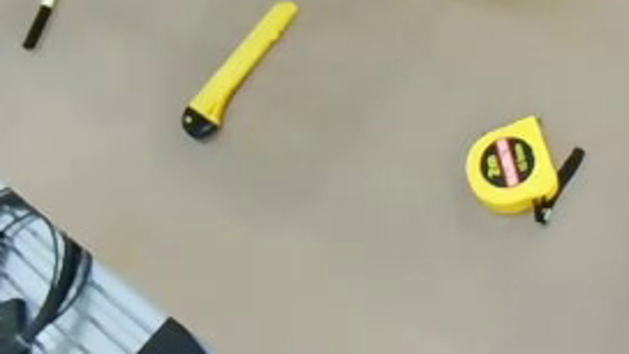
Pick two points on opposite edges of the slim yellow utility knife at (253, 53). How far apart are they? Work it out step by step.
Actual size ≈ 14.6 cm
Opposite edges: (190, 132), (293, 4)
Apparent size = √((293 − 190)² + (132 − 4)²) = 164 px
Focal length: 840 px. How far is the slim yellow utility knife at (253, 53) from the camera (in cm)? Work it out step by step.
Distance from the camera = focal length × actual size / apparent size = 840 × 14.6 / 164 = 74.8 cm
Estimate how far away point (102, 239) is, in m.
0.752
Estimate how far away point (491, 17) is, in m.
0.673
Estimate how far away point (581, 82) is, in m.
0.610
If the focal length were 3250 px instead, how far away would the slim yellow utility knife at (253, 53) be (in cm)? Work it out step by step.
Distance from the camera = focal length × actual size / apparent size = 3250 × 14.6 / 164 = 289.3 cm
